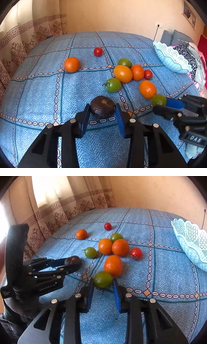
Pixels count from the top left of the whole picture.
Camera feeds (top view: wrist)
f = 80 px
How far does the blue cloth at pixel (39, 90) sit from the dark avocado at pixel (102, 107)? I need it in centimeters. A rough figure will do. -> They're about 15 cm apart.
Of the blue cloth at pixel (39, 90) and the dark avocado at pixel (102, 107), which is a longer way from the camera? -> The blue cloth.
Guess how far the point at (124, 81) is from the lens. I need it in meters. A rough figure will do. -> Close to 0.16 m.
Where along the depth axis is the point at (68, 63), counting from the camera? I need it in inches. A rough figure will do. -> The camera is 6 in from the point at (68, 63).
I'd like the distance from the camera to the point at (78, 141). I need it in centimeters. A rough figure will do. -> The point at (78, 141) sits about 9 cm away.
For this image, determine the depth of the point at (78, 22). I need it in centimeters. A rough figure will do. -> 80 cm, roughly.
